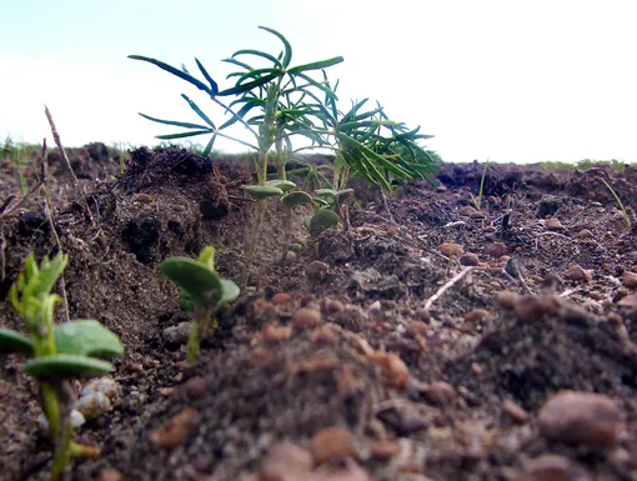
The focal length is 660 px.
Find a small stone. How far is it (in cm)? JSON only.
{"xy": [580, 419], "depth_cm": 17.4}
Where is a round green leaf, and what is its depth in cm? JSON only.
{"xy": [66, 366], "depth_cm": 19.1}
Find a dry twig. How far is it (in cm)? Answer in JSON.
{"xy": [446, 287], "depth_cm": 28.7}
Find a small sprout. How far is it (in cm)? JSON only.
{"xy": [199, 291], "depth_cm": 23.0}
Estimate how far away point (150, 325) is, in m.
0.31
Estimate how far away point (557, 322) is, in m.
0.22
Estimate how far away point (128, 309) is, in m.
0.31
